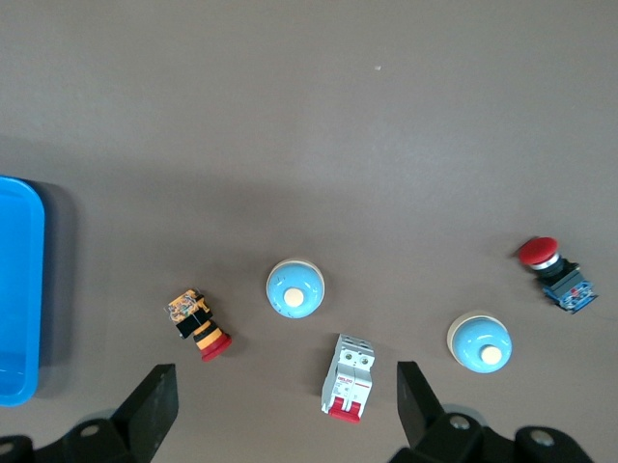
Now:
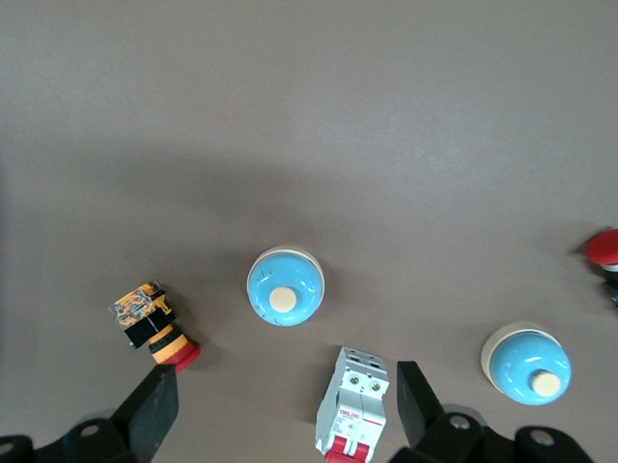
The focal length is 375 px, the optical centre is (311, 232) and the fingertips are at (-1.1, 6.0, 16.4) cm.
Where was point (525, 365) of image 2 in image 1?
[477, 341]
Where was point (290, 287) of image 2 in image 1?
[299, 288]
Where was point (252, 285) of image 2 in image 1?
[270, 288]
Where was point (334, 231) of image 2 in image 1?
[330, 245]
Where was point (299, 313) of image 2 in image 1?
[306, 308]
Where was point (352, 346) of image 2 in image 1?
[348, 334]
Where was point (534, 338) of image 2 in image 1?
[484, 321]
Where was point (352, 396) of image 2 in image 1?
[347, 368]
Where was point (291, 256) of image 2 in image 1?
[298, 265]
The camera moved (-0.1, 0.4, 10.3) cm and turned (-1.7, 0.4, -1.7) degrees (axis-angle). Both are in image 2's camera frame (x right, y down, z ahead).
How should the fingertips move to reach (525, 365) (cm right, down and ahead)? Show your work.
Same point in image 1: (477, 341)
Lens distortion: small
With the camera's turn undone = (477, 341) rotated by (1.7, -0.4, 1.7) degrees = (469, 333)
Shift in x = 469 - 525 = -56 px
Pixels from centre = 469 - 311 = 158 px
Depth = (focal length · move right - pixels from centre · move ahead) / shift = (375 · (-0.1) - 158 · 10.3) / (-56) = (-37.5 - 1627.4) / (-56) = -1664.9 / (-56) = 29.7 cm
Right of the camera ≈ 17.2 cm
Down from the camera ≈ 10.6 cm
From the fingertips = (right, down, depth) - fingertips = (17.2, 10.6, 29.7) - (-1.1, 6.0, 16.4) = (18.3, 4.6, 13.3) cm
Is that point where the fingertips would close? no
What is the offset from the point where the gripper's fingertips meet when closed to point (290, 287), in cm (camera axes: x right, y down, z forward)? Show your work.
Same point in image 1: (299, 288)
Lens distortion: small
With the camera's turn undone = (299, 288) rotated by (1.7, -0.4, 1.7) degrees = (295, 276)
Shift in y = 276 - 287 = -11 px
Pixels from centre = 276 - 232 = 44 px
Depth = (focal length · move down - pixels from centre · move ahead) / shift = (375 · 0.4 - 44 · 10.3) / (-11) = (150 - 453.2) / (-11) = -303.2 / (-11) = 27.6 cm
Right of the camera = (x - centre x) · depth / focal length = (290 - 311) · 27.6 / 375 = -1.5 cm
Down from the camera = (y - centre y) · depth / focal length = (287 - 232) · 27.6 / 375 = 4.0 cm
From the fingertips = (right, down, depth) - fingertips = (-1.5, 4.0, 27.6) - (-1.1, 6.0, 16.4) = (-0.4, -2.0, 11.2) cm
Is that point where the fingertips would close? no
